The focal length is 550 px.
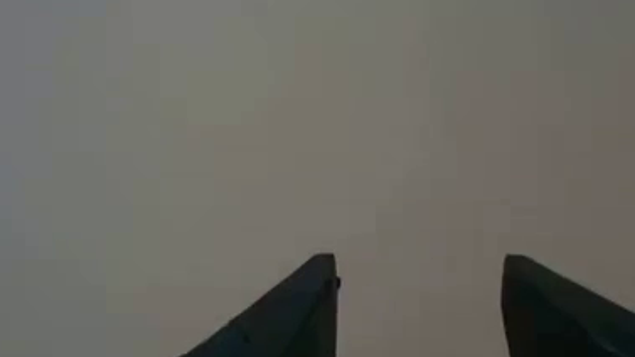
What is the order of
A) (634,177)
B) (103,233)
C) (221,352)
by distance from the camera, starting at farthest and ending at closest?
(103,233) → (634,177) → (221,352)

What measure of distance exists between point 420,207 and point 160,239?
5.43 inches

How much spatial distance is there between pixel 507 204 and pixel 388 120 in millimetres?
82

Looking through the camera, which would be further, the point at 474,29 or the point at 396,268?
the point at 474,29

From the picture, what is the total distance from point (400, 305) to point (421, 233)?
3.8cm

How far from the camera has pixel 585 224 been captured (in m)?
0.255

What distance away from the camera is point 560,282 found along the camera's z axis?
0.088m

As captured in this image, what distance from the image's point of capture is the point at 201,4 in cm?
37.6

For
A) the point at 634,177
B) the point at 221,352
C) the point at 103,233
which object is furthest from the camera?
the point at 103,233

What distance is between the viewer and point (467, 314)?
0.814 feet

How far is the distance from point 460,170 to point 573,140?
0.063 m

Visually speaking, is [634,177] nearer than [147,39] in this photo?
Yes

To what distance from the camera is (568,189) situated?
0.265m

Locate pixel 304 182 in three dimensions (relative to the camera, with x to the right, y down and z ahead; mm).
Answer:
(-6, 2, 298)

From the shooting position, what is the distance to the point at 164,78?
35.1 cm

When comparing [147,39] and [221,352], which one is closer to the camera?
[221,352]

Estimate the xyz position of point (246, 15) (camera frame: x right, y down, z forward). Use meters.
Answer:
(-0.045, -0.105, 0.364)

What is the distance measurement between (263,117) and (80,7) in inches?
6.72

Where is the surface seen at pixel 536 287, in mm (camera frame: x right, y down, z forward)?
(36, 18, 85)

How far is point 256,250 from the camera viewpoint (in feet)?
0.935

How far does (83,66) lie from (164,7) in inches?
2.56

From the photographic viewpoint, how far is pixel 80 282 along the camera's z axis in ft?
0.974

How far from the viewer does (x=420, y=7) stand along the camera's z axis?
34.1 cm
